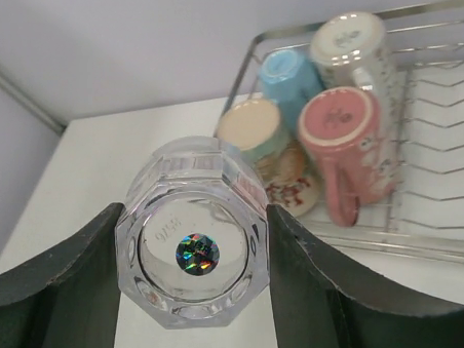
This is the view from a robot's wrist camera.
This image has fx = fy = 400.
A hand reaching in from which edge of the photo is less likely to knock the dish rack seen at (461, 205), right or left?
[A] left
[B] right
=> [A] left
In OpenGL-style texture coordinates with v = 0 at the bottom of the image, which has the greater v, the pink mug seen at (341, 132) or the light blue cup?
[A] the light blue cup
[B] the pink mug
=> [A] the light blue cup
